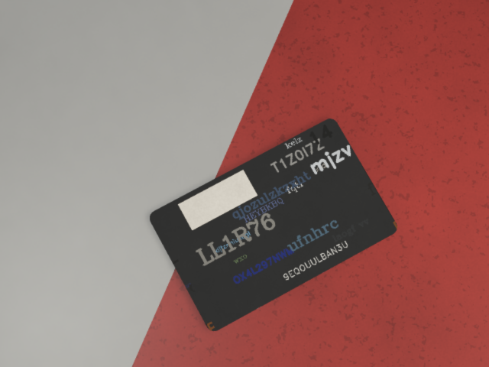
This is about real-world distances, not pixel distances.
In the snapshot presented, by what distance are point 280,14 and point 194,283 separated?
118mm

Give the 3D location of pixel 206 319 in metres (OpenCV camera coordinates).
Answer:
(-0.015, 0.053, 0.420)

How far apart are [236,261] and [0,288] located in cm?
9.4

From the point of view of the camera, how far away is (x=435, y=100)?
1.452 ft

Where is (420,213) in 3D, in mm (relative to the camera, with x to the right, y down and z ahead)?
(71, 12, 432)

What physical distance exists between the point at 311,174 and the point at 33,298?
4.76 inches

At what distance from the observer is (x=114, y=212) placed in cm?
43.0

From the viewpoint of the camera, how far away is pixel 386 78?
445 millimetres

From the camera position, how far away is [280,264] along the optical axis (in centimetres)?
42.5

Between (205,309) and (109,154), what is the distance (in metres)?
0.074

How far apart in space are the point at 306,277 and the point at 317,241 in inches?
0.58

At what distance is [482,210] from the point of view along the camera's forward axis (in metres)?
0.433

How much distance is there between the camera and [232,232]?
0.428 meters

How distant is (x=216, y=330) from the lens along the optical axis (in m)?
0.419

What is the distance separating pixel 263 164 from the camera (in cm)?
43.4

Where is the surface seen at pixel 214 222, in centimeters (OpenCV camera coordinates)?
(-1.2, 1.6, 42.9)

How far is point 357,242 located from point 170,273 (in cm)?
7.5

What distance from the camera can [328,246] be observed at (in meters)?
0.427
